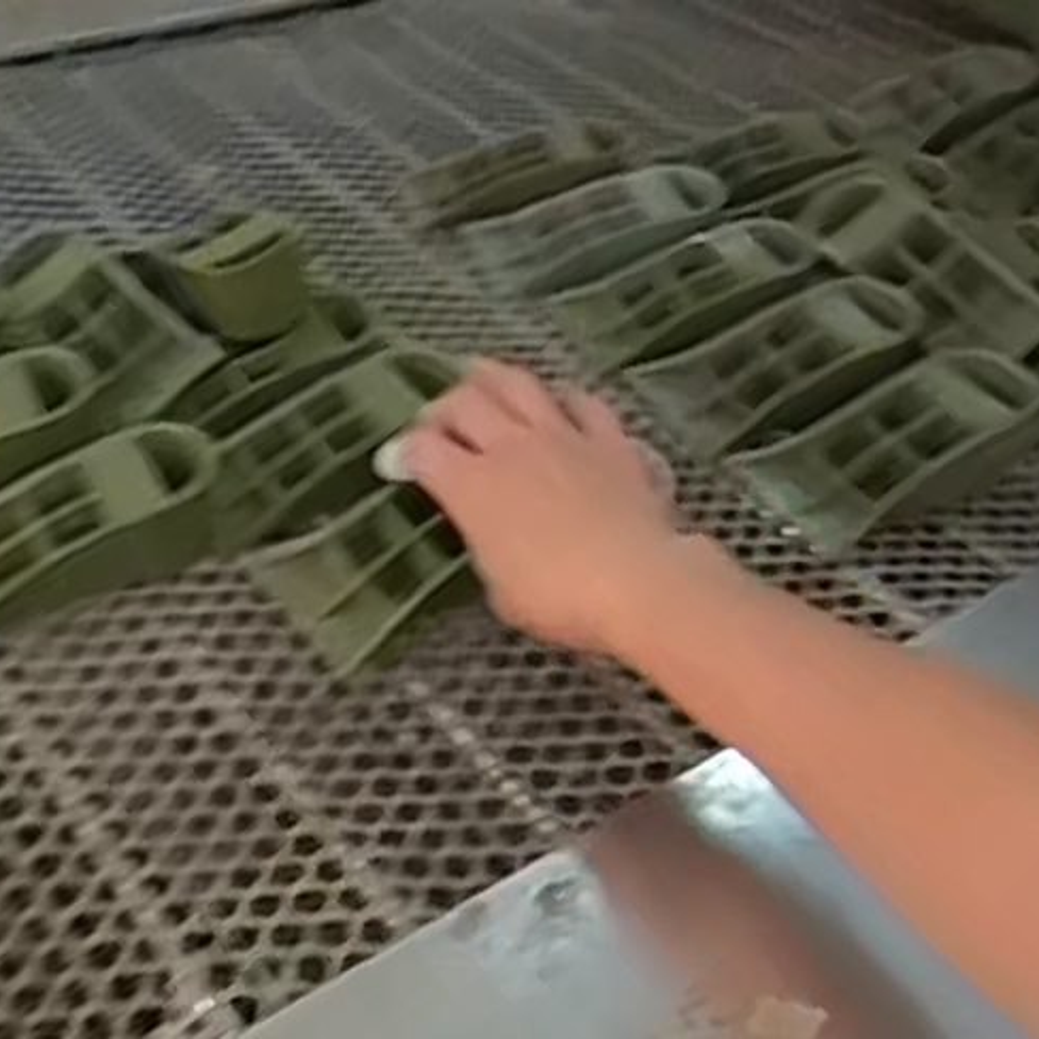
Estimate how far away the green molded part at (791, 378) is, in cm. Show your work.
Edge pixels: (663, 422), (917, 305)
Actual size ≈ 14.1 cm
Apparent size = √((917 - 663)² + (422 - 305)²) = 280 px
Focal length ≈ 1380 px
Distance from the camera = focal length · actual size / apparent size = 1380 · 14.1 / 280 = 69.5 cm
